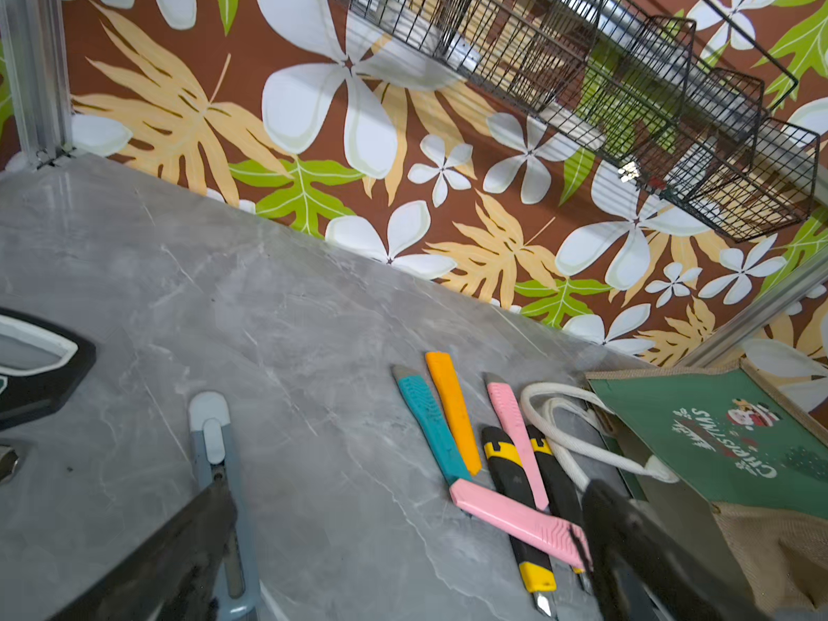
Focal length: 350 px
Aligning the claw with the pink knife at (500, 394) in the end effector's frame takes 0.122 metres right and 0.213 metres down.
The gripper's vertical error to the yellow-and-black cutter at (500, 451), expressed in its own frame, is 0.218 metres down.
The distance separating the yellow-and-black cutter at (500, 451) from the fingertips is 0.319 metres.
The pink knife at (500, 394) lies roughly 0.380 metres from the fingertips.
